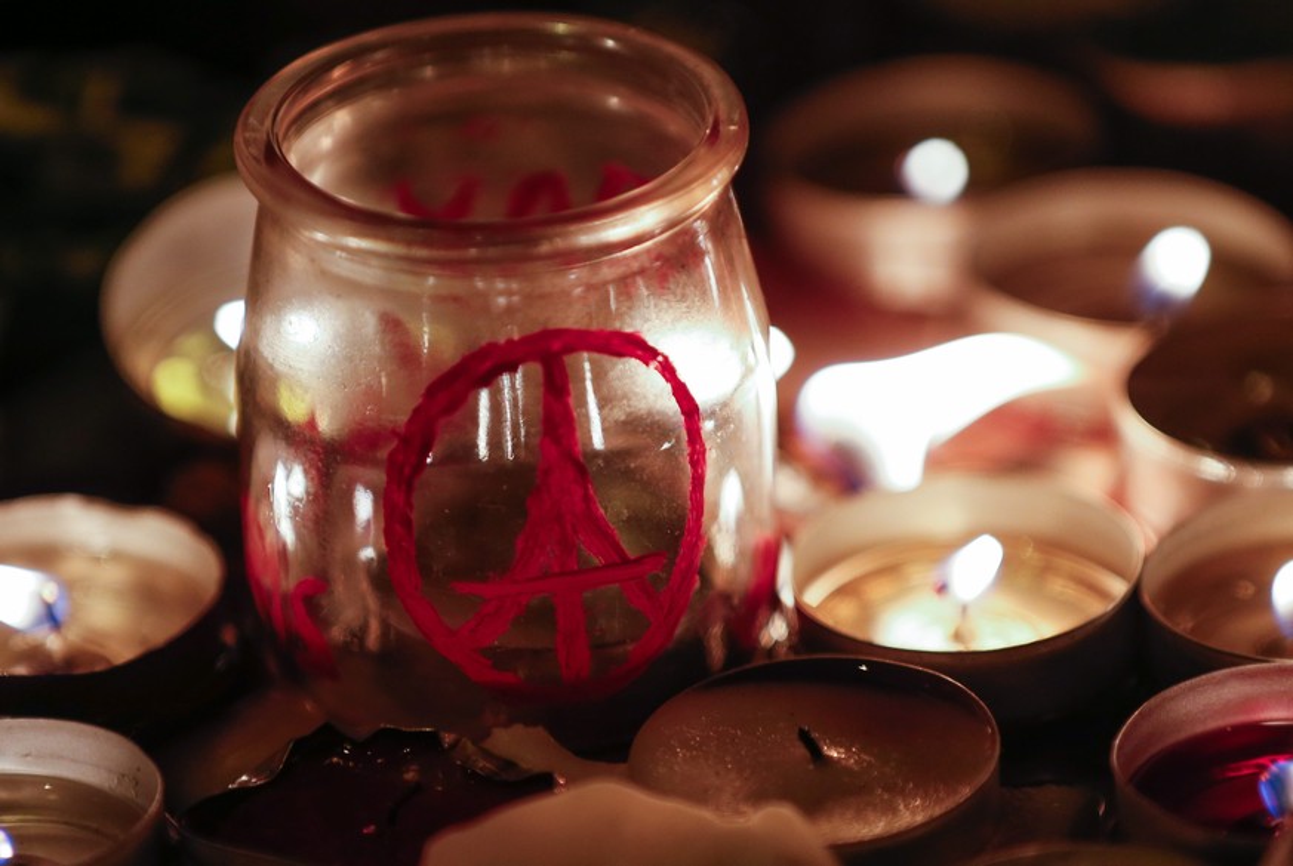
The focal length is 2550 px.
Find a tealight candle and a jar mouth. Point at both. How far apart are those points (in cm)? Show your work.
Tealight candle: pixel (976, 628), depth ≈ 29.6 cm
Jar mouth: pixel (492, 136), depth ≈ 30.2 cm
Difference across the image ≈ 8.1 cm
Depth difference = 30.2 - 29.6 = 0.6 cm
Total distance = √(difference across the image² + depth difference²) = √(8.1² + 0.6²) = 8.1 cm
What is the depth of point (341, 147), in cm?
29.0
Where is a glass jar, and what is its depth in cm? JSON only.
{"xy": [502, 375], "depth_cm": 26.4}
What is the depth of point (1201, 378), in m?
0.322
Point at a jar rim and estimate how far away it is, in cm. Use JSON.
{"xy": [492, 234], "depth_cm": 25.4}
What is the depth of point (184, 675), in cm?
28.6
